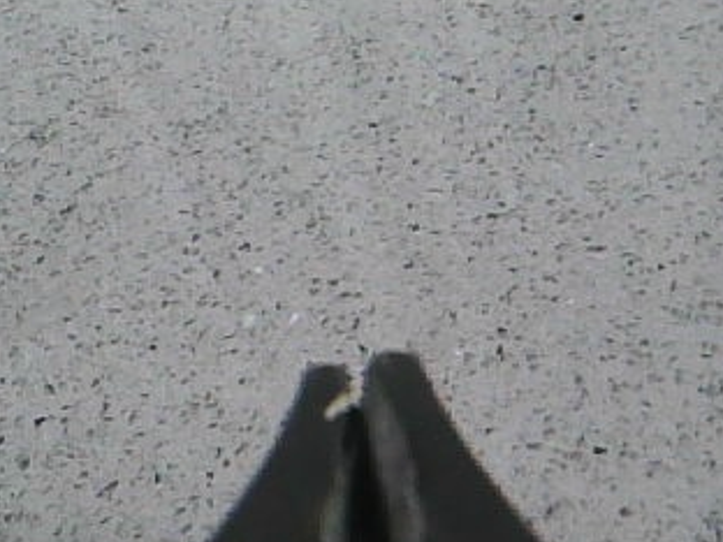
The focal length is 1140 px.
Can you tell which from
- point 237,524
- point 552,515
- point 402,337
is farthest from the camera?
point 402,337

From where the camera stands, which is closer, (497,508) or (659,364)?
(497,508)

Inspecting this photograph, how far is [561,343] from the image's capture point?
0.270 meters

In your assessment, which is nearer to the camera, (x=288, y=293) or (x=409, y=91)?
(x=288, y=293)

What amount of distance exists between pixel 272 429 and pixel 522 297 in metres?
0.068

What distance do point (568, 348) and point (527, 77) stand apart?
9.4 cm

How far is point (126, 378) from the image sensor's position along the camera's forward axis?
0.284m

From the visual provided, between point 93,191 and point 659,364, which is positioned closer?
point 659,364

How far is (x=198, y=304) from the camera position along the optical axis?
0.295 m

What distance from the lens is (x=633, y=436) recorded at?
0.253m

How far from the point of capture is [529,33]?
0.339m

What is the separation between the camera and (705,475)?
0.245m

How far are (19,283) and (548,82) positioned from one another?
0.157m

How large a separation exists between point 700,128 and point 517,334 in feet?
0.268

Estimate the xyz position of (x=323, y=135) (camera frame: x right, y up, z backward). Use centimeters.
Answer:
(-1.1, 3.9, -32.5)

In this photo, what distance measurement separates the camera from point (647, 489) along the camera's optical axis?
24.5 cm

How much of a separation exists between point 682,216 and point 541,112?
0.052 metres

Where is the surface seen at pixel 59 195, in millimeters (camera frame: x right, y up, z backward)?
(-87, 22, -328)

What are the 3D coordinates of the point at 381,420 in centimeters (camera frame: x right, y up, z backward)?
(0.2, -1.3, -10.0)

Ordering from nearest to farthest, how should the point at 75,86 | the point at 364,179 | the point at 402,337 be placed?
1. the point at 402,337
2. the point at 364,179
3. the point at 75,86

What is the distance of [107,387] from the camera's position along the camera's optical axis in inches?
11.14

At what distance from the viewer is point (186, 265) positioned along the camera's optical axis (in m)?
0.303

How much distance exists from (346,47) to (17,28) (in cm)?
11.8
